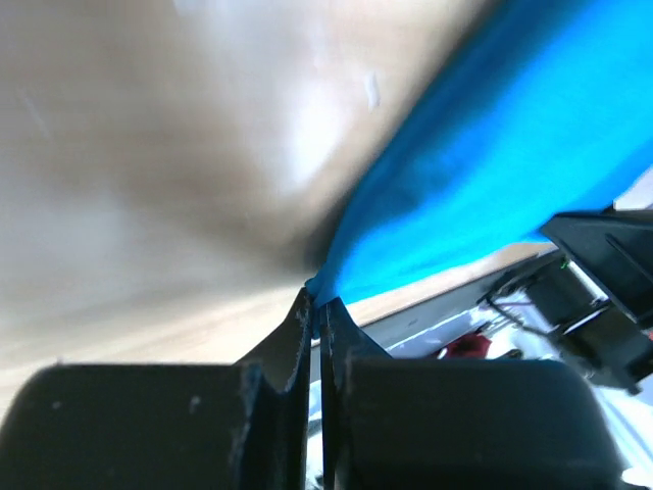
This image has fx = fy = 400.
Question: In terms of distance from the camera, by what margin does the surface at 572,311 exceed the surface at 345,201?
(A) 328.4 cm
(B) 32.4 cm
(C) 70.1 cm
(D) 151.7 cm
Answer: (B)

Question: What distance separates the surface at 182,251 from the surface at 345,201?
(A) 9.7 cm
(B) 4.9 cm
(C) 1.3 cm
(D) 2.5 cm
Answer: (B)

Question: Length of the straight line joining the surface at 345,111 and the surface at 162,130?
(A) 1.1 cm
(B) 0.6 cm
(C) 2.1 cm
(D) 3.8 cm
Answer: (D)

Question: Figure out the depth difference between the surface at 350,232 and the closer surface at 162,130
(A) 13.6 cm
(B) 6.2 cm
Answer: (B)

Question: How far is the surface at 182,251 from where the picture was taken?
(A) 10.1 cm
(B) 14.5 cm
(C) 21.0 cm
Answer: (A)

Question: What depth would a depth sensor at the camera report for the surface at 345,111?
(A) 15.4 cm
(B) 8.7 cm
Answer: (B)

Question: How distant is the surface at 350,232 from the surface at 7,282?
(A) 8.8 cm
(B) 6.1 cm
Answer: (A)

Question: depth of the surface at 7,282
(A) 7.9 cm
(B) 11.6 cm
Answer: (A)

